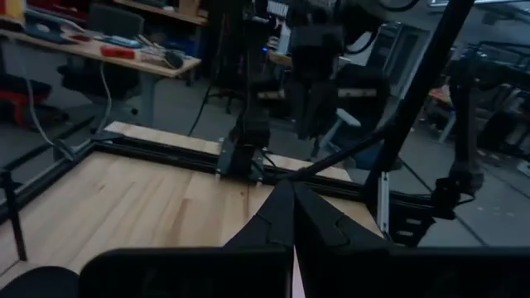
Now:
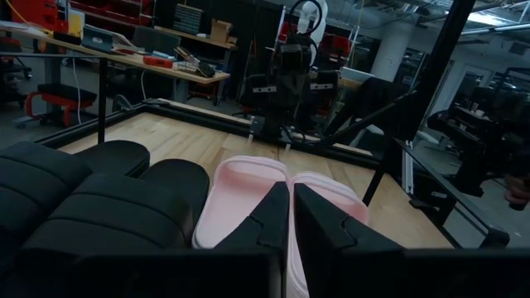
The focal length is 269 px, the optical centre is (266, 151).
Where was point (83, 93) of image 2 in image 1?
[35, 87]
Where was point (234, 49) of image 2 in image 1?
[206, 25]
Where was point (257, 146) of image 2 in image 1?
[226, 188]
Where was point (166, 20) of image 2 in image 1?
out of view
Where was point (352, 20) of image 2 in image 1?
out of view
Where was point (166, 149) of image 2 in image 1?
[117, 218]
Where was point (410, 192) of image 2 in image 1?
[385, 230]
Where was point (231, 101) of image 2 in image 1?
[205, 80]
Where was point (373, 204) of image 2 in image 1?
hidden
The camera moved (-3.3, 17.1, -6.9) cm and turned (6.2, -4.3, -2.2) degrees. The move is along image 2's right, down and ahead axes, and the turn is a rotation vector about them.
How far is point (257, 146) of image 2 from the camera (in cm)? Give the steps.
In image 1: (226, 188)
Lens distortion: small
Corrected for the turn = (226, 188) rotated by (-6.2, 4.3, 2.2) degrees = (244, 217)
Disparity in y = 217 - 146 = 71 px
Pixels from centre = 217 - 151 = 66 px
Depth = (focal length × move down - pixels from centre × move ahead) / disparity = (269 × 17.1 - 66 × (-6.9)) / 71 = (4599.9 - (-455.4)) / 71 = 5055.3 / 71 = 71.2 cm
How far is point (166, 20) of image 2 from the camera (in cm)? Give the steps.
In image 1: out of view, so can't triangulate
Depth by eye ≈ 486.1 cm
